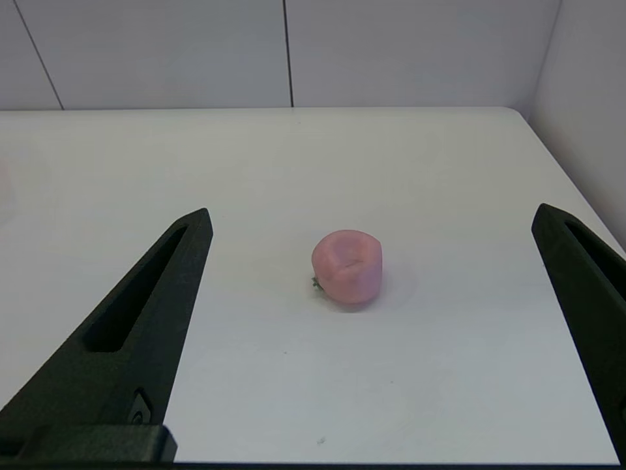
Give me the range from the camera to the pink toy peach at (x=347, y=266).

The picture puts the pink toy peach at (x=347, y=266) at a depth of 13.5 inches.

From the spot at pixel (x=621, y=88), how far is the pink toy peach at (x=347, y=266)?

The Euclidean distance from the spot at pixel (x=621, y=88) to the pink toy peach at (x=347, y=266) measures 15.1 inches.

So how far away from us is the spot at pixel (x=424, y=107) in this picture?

The range from the camera to the spot at pixel (x=424, y=107) is 27.1 inches.

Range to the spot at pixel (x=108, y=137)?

The spot at pixel (x=108, y=137) has a depth from the camera of 26.4 inches.

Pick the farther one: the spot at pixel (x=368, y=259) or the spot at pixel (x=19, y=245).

From the camera's viewpoint, the farther of the spot at pixel (x=368, y=259) and the spot at pixel (x=19, y=245) is the spot at pixel (x=19, y=245).

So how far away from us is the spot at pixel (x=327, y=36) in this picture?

The spot at pixel (x=327, y=36) lies at roughly 25.1 inches from the camera.

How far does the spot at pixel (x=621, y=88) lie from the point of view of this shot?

The depth of the spot at pixel (x=621, y=88) is 17.7 inches.

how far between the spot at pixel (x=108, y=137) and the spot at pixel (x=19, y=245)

The actual distance between the spot at pixel (x=108, y=137) and the spot at pixel (x=19, y=245) is close to 10.2 inches.

